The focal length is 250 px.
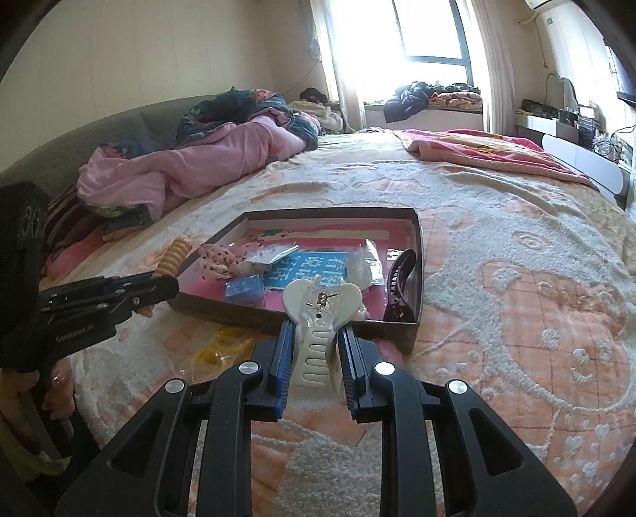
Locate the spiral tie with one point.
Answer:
(174,254)

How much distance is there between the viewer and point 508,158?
0.611 m

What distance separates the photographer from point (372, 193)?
0.507 meters

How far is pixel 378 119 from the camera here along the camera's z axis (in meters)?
2.358

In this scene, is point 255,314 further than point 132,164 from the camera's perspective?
No

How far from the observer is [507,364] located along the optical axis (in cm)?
14.2

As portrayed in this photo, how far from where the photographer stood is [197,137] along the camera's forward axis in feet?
2.539

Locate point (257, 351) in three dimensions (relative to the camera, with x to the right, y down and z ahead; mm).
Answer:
(-23, 36, 91)

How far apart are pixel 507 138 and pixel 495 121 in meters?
1.174

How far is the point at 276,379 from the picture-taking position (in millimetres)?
74

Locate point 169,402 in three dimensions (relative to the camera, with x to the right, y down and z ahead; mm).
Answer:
(-44, 43, 56)

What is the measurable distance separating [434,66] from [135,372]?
368.3 centimetres

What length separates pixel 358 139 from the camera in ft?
4.227

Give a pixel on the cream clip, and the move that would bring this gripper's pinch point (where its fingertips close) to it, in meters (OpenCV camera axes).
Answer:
(318, 318), offset (0.000, -0.010, -0.017)

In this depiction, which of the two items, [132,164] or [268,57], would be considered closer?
[132,164]

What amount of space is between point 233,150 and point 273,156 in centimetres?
19.5

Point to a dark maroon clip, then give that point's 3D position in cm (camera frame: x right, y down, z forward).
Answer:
(399,278), at (8.2, 1.7, 22.8)

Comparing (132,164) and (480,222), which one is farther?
(132,164)

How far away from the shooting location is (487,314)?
193mm

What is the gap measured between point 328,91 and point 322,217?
8.622 ft
